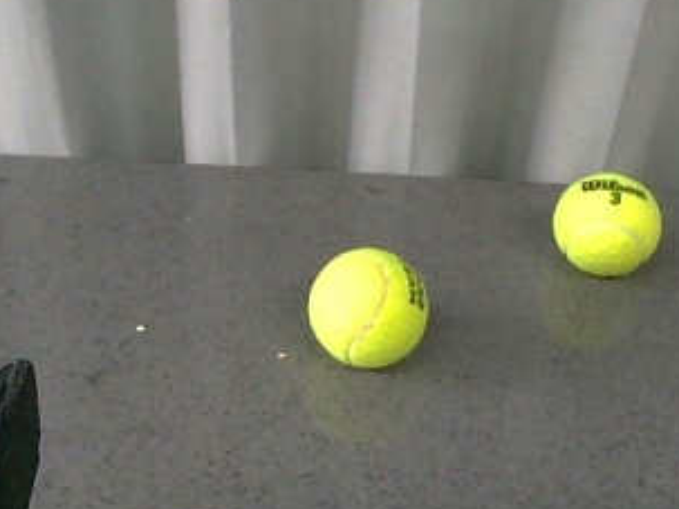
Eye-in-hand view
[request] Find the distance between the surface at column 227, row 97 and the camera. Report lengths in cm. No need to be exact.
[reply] 67
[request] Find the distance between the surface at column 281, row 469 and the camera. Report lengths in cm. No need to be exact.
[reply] 45
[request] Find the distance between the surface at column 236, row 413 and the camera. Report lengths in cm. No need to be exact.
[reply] 48
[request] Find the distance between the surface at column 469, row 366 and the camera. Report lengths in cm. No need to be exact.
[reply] 52
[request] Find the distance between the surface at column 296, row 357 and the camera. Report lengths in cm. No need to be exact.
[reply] 52
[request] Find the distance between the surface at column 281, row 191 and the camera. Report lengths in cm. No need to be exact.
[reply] 68
